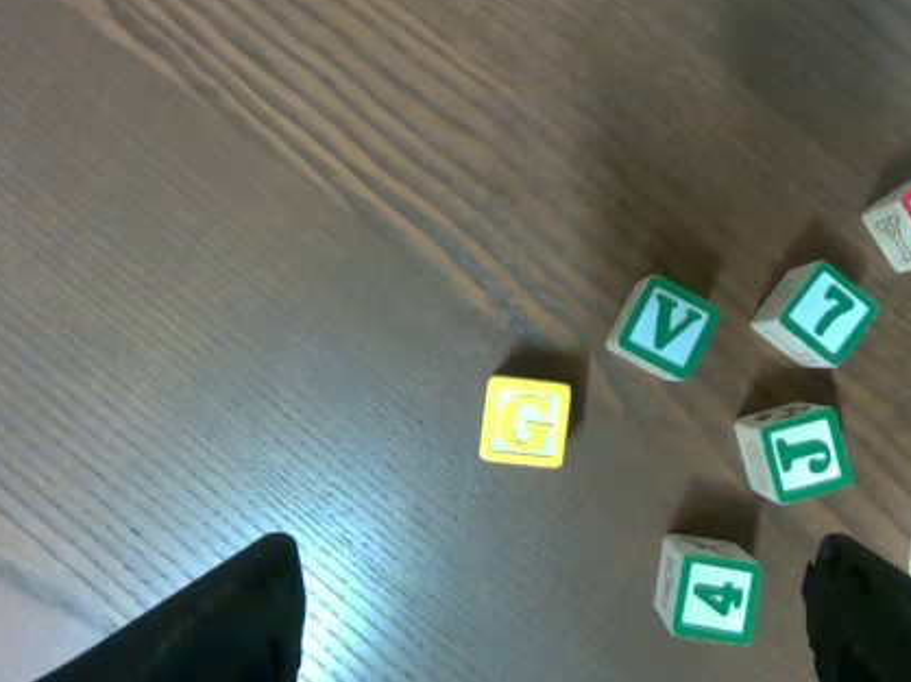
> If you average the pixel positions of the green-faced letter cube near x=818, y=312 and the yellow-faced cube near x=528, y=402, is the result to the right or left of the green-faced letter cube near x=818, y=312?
Left
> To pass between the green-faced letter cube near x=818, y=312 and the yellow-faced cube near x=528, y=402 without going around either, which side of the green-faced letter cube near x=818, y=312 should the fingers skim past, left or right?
Left
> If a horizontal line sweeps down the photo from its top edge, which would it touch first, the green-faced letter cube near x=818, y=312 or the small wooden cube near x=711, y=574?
The green-faced letter cube
